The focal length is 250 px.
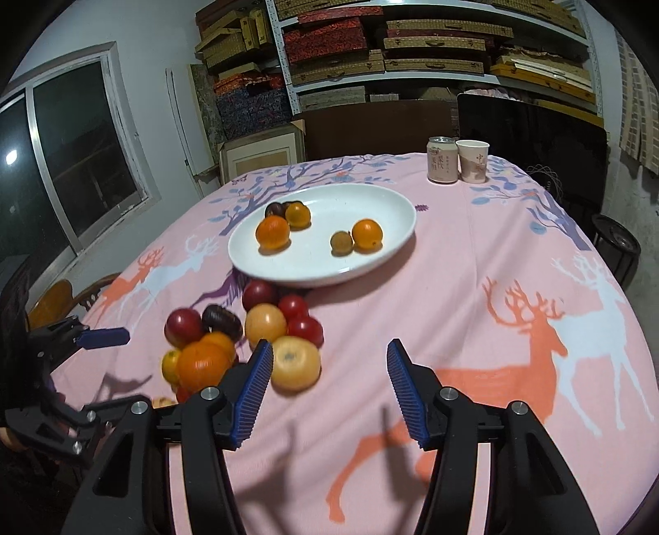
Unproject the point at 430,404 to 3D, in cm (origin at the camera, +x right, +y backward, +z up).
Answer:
(3.3, -7.3, -4.1)

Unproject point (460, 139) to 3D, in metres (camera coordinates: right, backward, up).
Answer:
(0.644, -1.005, 0.707)

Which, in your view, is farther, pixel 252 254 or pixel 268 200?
pixel 268 200

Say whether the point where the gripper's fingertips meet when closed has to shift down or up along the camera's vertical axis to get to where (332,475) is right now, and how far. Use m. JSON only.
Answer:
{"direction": "down", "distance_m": 0.091}

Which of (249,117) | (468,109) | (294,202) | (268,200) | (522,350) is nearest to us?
(522,350)

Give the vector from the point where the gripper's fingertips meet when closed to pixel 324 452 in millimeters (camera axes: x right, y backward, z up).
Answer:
(-6, -13, -79)

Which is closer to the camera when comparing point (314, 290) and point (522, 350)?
point (522, 350)

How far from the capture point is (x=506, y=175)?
433mm

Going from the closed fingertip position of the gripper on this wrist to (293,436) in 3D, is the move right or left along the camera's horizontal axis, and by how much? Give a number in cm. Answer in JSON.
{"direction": "left", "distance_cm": 2.8}

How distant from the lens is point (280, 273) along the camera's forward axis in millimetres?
298

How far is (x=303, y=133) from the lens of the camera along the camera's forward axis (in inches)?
50.54

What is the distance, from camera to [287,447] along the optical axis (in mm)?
150

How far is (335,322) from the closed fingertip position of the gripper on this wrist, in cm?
10.8

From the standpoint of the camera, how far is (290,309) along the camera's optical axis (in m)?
0.23

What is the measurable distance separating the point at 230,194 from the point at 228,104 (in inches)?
51.99

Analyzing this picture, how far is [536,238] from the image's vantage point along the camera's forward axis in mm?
265

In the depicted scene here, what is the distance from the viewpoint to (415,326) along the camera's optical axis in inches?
8.34

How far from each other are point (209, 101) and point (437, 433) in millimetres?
2008

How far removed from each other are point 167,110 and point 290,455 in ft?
5.83

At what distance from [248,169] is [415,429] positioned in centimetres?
168.4

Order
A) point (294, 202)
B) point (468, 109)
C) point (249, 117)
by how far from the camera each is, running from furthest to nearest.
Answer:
point (249, 117) > point (468, 109) > point (294, 202)

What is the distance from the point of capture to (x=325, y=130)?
1.26 metres

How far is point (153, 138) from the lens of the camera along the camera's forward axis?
104.5 cm

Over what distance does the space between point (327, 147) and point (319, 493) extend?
1500mm

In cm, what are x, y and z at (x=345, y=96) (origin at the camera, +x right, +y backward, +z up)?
(8.1, -114.9, 103.7)

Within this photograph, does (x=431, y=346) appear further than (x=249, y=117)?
No

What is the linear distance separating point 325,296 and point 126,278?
1.358 feet
